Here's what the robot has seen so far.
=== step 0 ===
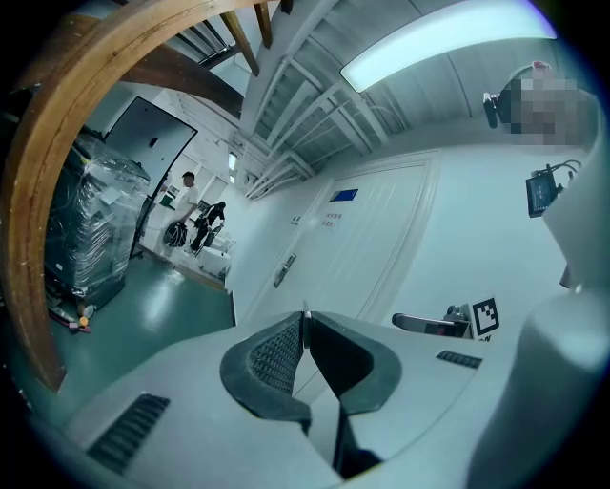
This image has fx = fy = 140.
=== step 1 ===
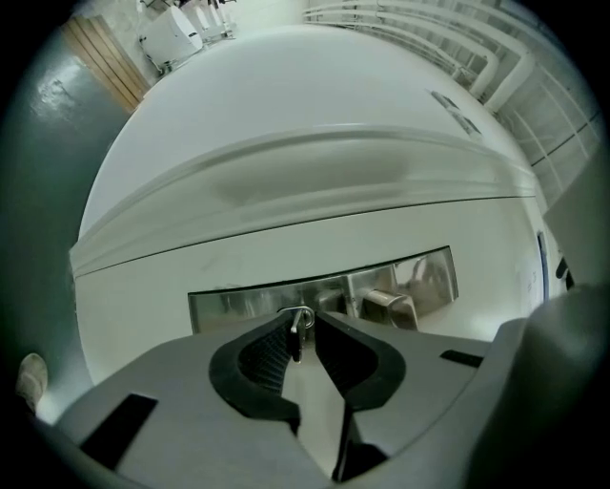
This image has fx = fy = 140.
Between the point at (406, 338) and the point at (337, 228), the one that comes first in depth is the point at (406, 338).
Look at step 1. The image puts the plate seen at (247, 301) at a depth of 0.130 meters.
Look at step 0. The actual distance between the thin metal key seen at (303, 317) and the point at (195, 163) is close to 5.871 meters.
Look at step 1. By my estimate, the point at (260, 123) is 0.152 meters from the camera.
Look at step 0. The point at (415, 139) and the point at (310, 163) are 1.450 meters apart.
